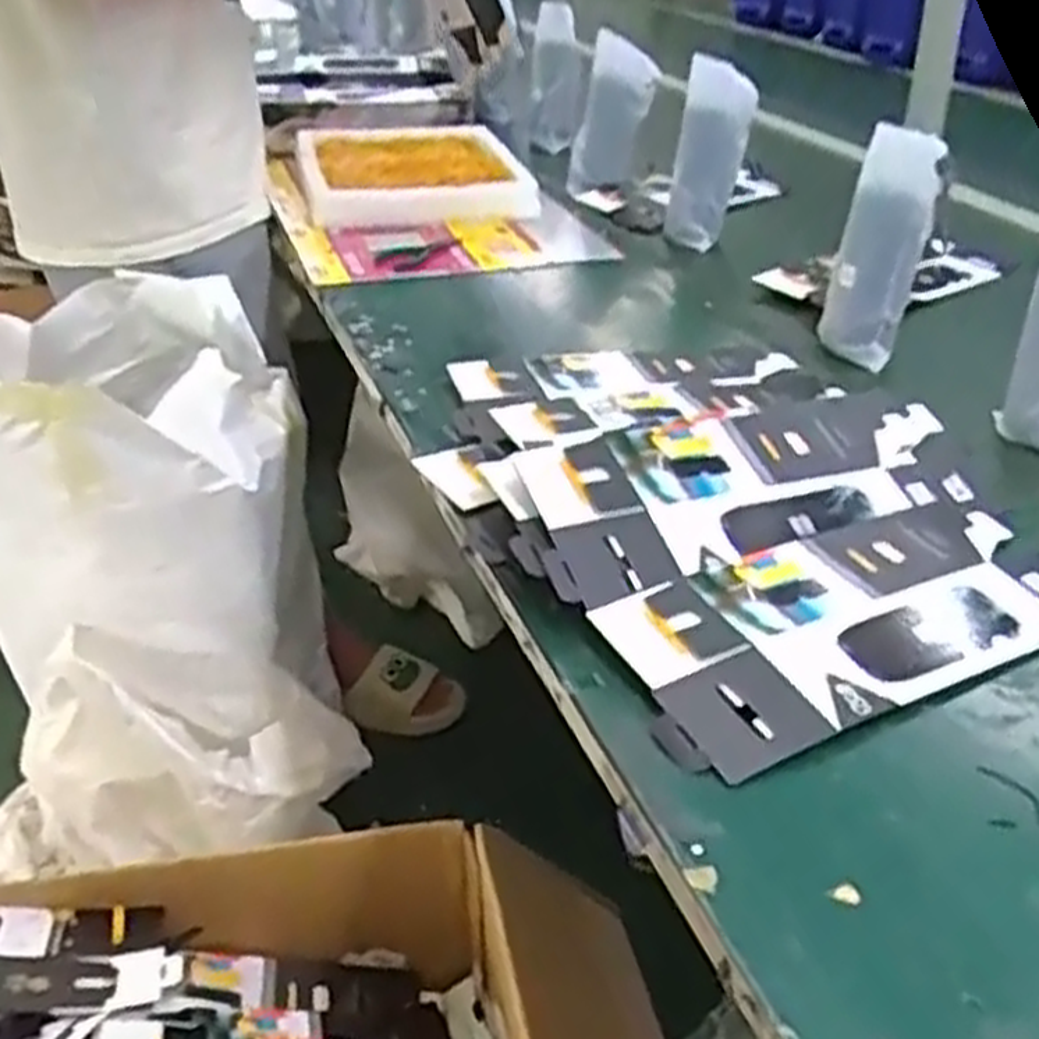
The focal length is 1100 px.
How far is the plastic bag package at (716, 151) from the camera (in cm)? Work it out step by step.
Opposite edges: (728, 61), (695, 250)
True size ~ 23.5 cm
Size in pixels = sqrt((728 - 695)**2 + (250 - 61)**2) = 192 px
Distance from the camera = focal length * true size / size in pixels = 1100 * 23.5 / 192 = 134.6 cm
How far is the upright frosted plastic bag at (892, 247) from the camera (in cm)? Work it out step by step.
Opposite edges: (917, 129), (849, 363)
True size ~ 22.8 cm
Size in pixels = sqrt((917 - 849)**2 + (363 - 129)**2) = 244 px
Distance from the camera = focal length * true size / size in pixels = 1100 * 22.8 / 244 = 102.8 cm
